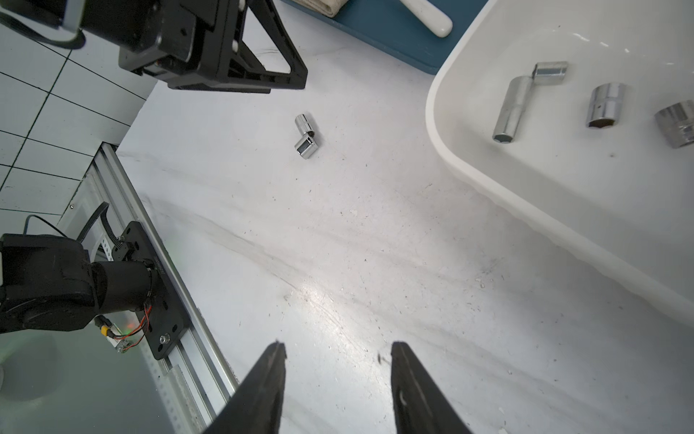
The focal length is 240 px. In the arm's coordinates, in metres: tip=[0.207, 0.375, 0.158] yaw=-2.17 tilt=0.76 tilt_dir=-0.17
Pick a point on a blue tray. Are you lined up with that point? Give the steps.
Blue tray: pixel (379, 21)
Where the gripper would land if it went straight down: (397, 309)
Gap right in the image ≈ -0.005 m
Gap up in the image ≈ 0.292 m
Image right, in the arm's axes = (cos(yaw), sin(yaw)) = (cos(-2.17), sin(-2.17)) = (-0.564, -0.826)
Image up, in the arm's axes = (-sin(yaw), cos(yaw)) = (0.826, -0.564)
Move = gap right * image right + gap up * image up = -0.005 * (-0.564, -0.826) + 0.292 * (0.826, -0.564) = (0.244, -0.161) m
Goal = tip + move = (0.207, 0.375) + (0.244, -0.161) = (0.451, 0.214) m
Length of the move = sqrt(0.244^2 + (-0.161)^2) = 0.292 m
Lined up (within 0.02 m)? 0.292 >= 0.02, so no
